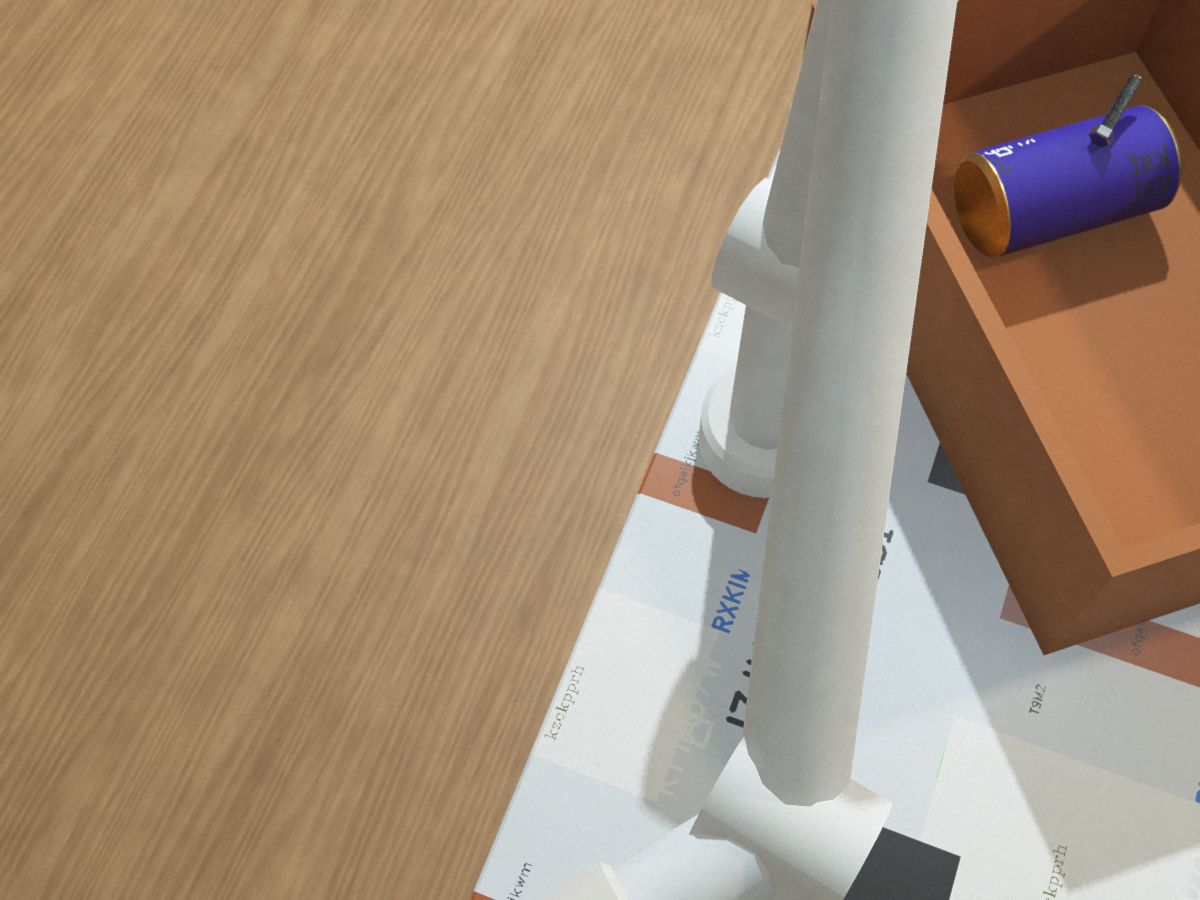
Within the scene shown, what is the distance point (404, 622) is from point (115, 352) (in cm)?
51.5

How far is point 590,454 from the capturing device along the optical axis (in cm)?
165.8

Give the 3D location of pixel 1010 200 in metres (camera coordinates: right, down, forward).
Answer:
(0.243, -0.148, 0.831)

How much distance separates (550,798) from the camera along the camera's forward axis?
74.2cm

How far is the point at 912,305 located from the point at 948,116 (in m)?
0.465

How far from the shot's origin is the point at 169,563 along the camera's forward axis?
1.603 metres

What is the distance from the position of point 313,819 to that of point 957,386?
953mm

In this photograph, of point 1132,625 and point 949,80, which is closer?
point 1132,625

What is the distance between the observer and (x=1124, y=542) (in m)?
0.799

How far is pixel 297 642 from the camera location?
1.559m

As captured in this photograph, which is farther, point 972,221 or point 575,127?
point 575,127

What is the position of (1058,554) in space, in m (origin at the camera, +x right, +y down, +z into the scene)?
(0.234, 0.053, 0.717)

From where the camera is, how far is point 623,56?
1927 mm

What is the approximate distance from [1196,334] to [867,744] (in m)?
0.336

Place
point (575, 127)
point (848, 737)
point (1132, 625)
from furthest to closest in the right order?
point (575, 127) > point (1132, 625) > point (848, 737)

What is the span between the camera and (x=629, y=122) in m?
1.876

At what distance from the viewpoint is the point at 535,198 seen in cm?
182.3
